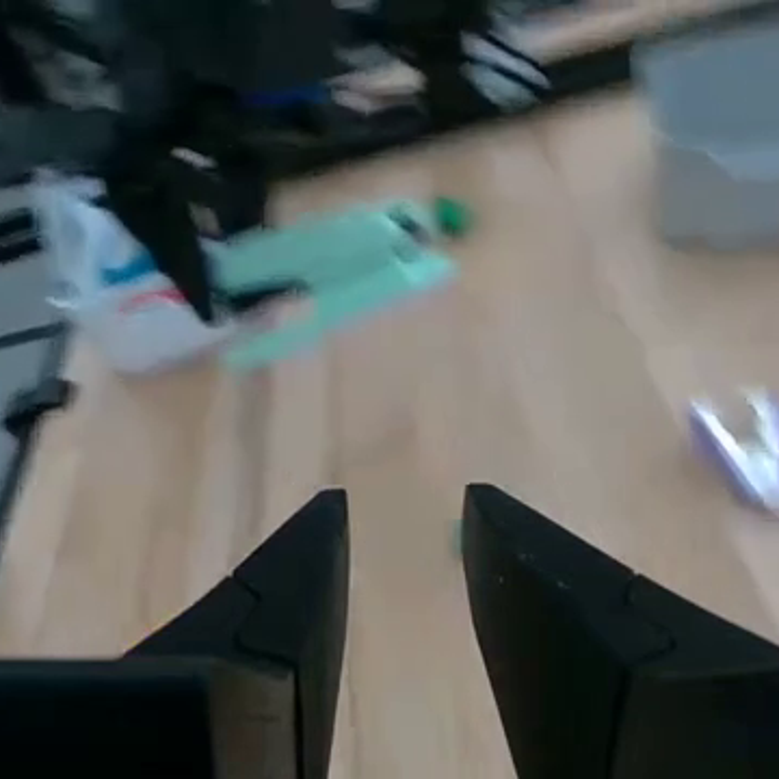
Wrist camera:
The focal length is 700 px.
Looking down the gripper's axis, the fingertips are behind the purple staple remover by 20.4 centimeters.
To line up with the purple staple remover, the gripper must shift right.
